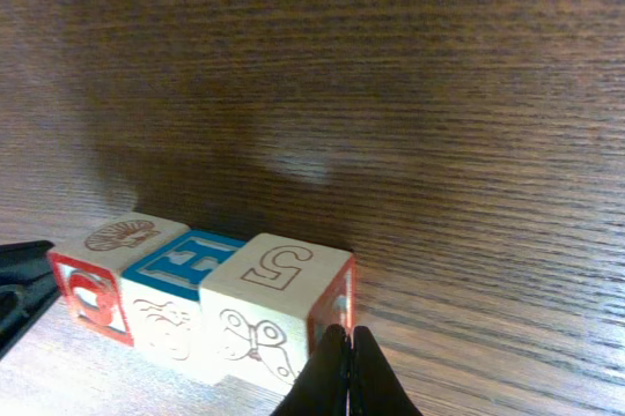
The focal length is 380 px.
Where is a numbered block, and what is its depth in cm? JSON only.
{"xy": [276, 303], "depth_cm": 8.7}
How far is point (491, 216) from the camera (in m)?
0.089
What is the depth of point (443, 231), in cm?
9.5
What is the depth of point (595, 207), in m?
0.079
